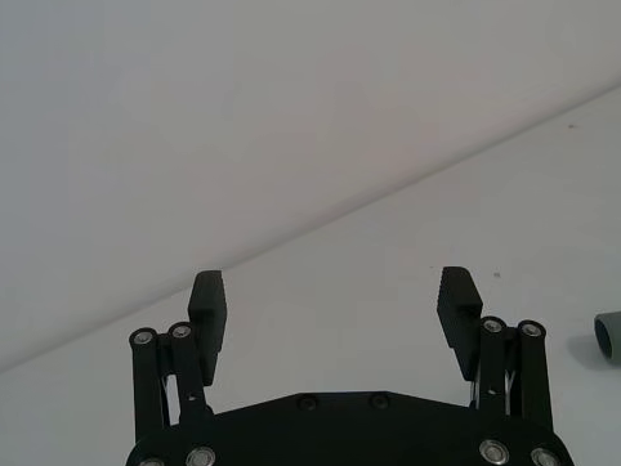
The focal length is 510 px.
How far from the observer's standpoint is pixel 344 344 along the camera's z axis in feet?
1.143

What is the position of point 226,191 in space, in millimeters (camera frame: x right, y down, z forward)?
(-70, -35, 424)

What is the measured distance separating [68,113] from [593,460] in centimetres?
36.7

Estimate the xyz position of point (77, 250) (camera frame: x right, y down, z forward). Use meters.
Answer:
(-0.177, 0.013, 0.387)

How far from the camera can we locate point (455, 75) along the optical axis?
1.591 feet

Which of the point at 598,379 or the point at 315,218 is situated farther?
the point at 315,218

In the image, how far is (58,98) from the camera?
0.337 meters

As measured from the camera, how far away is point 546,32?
1.641ft

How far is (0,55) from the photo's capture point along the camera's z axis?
31.2 cm

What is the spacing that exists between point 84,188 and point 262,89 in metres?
0.154

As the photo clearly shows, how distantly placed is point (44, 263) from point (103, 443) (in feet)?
0.459

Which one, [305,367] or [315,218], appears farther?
[315,218]

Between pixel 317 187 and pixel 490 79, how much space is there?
210 millimetres

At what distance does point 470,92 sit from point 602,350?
0.995ft

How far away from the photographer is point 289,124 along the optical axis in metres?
0.427

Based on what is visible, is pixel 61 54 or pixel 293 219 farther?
pixel 293 219

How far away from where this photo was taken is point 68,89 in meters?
0.337

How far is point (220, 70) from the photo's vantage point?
0.381 meters

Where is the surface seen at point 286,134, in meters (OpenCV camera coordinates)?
(-0.020, -0.084, 0.431)

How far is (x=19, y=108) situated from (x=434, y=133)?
1.182 feet

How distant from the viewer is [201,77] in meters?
0.376
